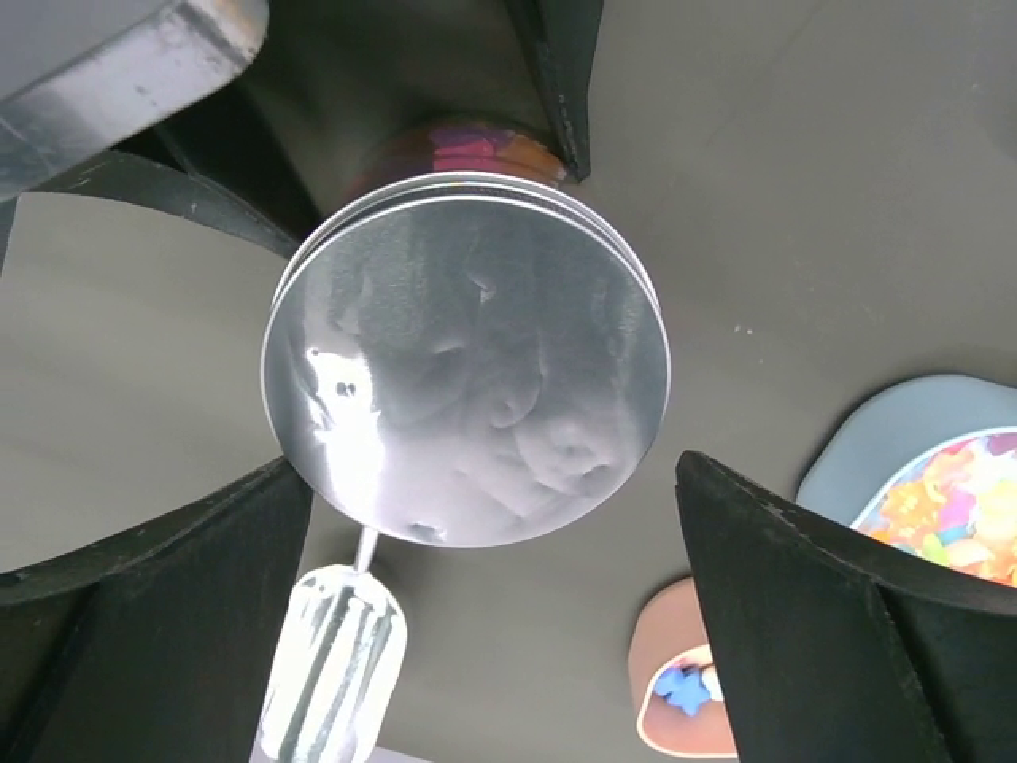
> teleop here, will the metal lid fit between the pads at 7 inches open? Reply YES or NO.
YES
